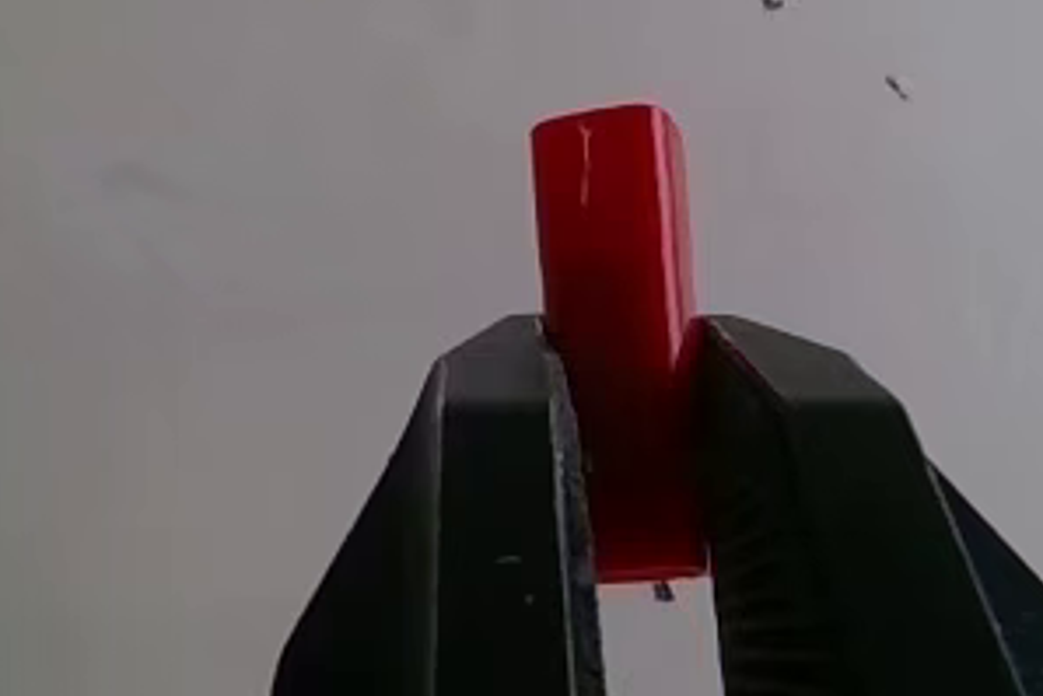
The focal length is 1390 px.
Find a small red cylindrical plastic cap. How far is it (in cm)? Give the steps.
Pixel: (603, 166)
Edge pixels: (604, 111), (641, 578)
Apparent span = sqrt((641 - 604)^2 + (578 - 111)^2) = 468 px
Real span: about 3.3 cm
Distance = focal length * real span / apparent span = 1390 * 3.3 / 468 = 9.8 cm
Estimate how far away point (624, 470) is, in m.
0.10
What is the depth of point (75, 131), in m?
0.18
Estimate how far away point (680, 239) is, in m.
0.10
